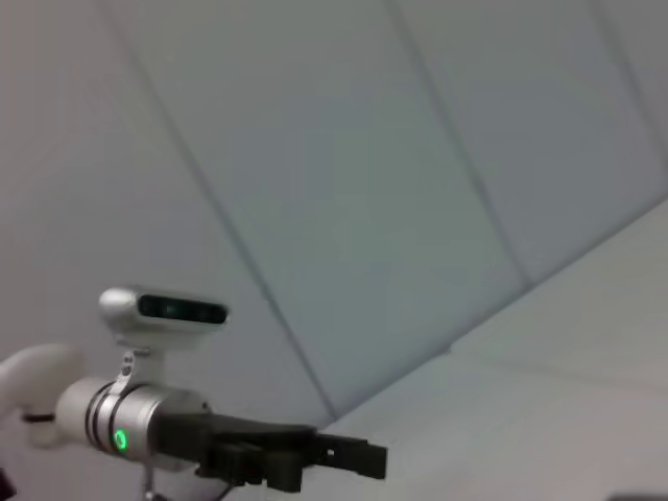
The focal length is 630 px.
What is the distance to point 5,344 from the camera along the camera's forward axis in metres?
0.756

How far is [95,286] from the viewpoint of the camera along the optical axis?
0.779 m

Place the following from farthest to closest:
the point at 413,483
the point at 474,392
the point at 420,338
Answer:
1. the point at 420,338
2. the point at 474,392
3. the point at 413,483

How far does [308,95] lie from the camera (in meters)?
0.869

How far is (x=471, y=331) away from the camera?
953 mm

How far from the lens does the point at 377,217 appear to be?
907 millimetres

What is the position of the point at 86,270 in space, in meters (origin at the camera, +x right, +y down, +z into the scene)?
(-0.310, 0.022, 0.777)

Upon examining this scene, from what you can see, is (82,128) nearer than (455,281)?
Yes

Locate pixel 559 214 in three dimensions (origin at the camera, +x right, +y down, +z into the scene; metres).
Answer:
(0.349, -0.061, 1.014)

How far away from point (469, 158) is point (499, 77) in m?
0.133

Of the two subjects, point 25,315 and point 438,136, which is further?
point 438,136

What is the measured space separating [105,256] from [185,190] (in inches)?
5.00

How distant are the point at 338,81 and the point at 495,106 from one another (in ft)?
0.831

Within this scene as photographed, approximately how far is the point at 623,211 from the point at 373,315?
1.553 ft

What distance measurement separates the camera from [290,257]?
863 mm

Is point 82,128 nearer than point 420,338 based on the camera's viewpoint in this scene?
Yes

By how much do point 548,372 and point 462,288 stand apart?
0.848 ft

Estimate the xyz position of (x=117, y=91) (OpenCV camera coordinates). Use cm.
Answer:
(-27.6, -20.0, 78.9)

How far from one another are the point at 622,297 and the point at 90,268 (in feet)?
2.176

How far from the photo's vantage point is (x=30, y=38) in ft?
2.478

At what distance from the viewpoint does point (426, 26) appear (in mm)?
923

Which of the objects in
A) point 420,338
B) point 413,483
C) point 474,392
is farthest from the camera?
point 420,338

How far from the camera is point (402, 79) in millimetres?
915
